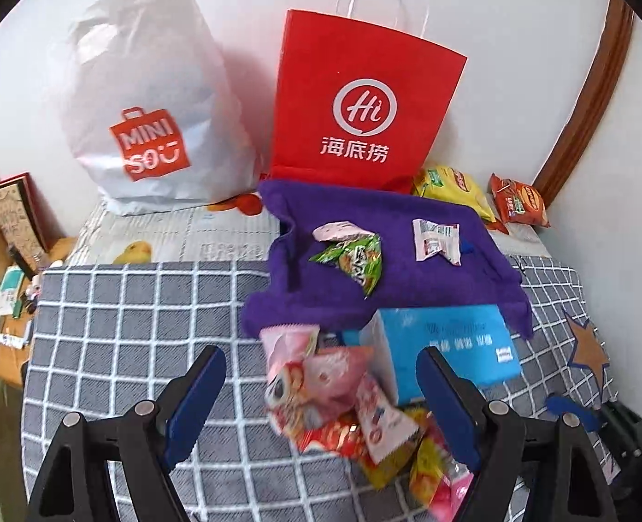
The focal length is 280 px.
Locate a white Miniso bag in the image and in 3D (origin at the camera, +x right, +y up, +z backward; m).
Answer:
[150, 106], at (-0.181, 0.168, -0.231)

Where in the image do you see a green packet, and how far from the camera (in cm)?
[355, 258], 29.5 cm

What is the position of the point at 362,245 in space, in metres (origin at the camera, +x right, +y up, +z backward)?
(0.043, 0.016, -0.295)

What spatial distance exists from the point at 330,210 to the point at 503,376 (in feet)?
0.988

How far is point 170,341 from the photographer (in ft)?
0.785

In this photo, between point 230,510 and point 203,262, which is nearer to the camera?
point 230,510

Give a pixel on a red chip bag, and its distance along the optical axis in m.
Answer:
(519, 198), 0.526 m

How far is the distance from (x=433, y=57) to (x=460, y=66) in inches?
1.59

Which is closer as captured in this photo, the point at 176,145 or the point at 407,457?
the point at 407,457

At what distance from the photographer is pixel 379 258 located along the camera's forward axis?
0.295m

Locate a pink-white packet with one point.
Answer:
[337,230]

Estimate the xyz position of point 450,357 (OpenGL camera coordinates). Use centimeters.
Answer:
(11.3, -8.3, -21.9)

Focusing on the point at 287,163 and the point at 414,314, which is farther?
the point at 287,163

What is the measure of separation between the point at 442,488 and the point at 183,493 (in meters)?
0.202

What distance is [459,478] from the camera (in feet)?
0.472

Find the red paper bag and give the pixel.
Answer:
(363, 101)

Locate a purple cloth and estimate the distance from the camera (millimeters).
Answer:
(418,271), 356 millimeters

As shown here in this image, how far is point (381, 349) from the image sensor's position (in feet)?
0.759

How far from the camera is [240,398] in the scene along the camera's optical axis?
0.221 m

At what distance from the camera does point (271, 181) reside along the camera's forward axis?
368mm

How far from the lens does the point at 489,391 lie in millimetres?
257

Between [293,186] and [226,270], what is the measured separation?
0.152 m

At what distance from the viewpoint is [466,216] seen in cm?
43.5
